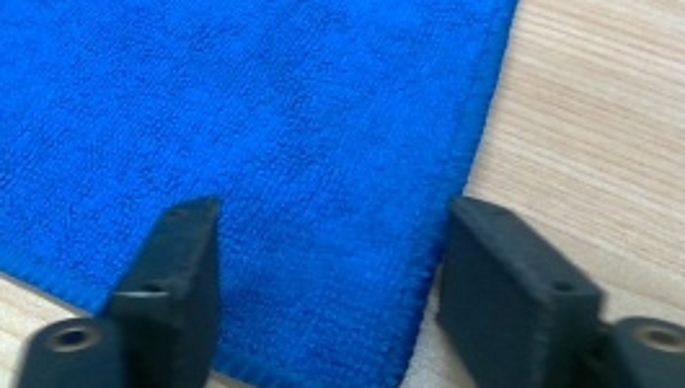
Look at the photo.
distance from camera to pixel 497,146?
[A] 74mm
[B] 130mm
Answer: [B] 130mm
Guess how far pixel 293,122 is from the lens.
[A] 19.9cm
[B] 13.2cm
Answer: [B] 13.2cm
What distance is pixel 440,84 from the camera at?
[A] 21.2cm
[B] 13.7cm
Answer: [B] 13.7cm
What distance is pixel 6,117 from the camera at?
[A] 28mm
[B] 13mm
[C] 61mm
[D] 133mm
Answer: [D] 133mm
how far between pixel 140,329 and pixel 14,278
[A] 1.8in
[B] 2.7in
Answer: [B] 2.7in
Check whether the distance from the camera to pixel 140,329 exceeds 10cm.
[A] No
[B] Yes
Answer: [A] No
